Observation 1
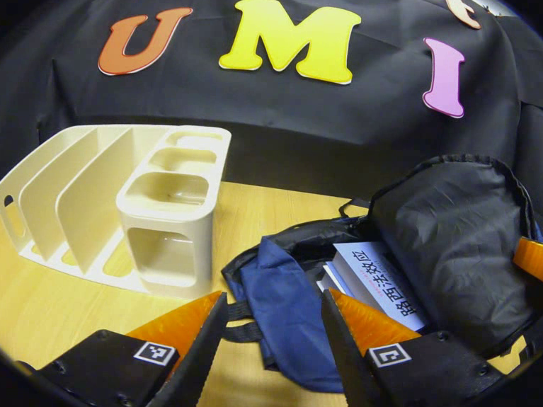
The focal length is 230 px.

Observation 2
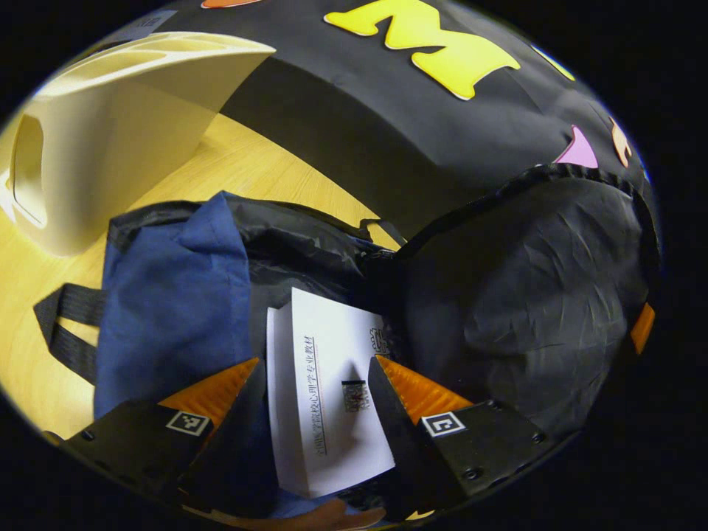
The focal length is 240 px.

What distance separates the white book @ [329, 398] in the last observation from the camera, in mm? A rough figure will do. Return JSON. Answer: {"result_mm": 128}
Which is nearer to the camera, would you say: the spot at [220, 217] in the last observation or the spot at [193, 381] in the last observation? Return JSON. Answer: {"result": "spot at [193, 381] in the last observation"}
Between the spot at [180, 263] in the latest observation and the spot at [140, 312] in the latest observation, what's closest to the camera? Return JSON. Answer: {"result": "spot at [140, 312] in the latest observation"}
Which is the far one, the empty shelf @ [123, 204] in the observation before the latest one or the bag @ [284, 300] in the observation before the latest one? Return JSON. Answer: {"result": "bag"}
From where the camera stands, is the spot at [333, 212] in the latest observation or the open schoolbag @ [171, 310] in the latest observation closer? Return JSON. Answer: {"result": "open schoolbag @ [171, 310] in the latest observation"}
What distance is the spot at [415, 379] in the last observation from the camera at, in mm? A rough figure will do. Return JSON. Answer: {"result_mm": 112}
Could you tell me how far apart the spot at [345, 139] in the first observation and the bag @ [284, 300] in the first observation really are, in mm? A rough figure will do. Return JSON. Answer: {"result_mm": 481}
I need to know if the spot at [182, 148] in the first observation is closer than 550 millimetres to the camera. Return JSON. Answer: {"result": true}
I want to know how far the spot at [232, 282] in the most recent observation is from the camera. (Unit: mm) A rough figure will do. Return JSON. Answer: {"result_mm": 142}
